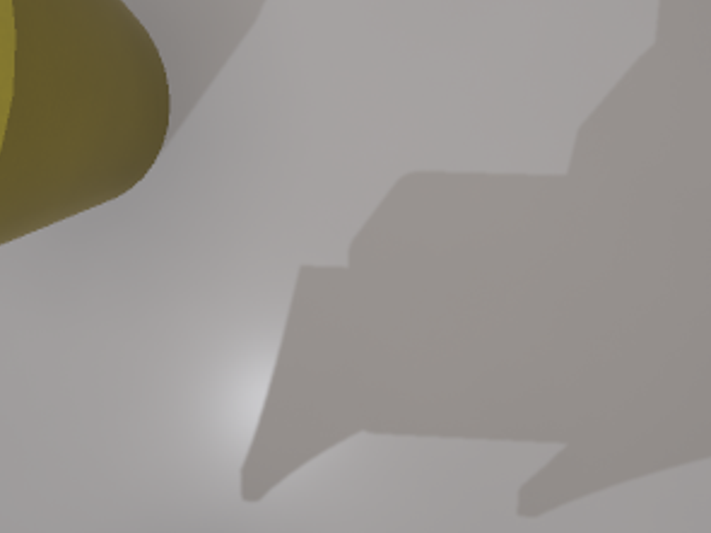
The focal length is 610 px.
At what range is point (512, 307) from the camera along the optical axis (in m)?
0.168

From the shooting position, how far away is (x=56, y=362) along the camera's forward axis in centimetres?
17.9

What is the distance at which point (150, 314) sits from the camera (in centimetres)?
17.5

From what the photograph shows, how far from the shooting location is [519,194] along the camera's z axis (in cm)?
16.4

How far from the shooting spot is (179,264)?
0.566ft

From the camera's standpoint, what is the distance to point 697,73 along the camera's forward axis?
0.518 feet

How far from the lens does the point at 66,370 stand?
0.587ft
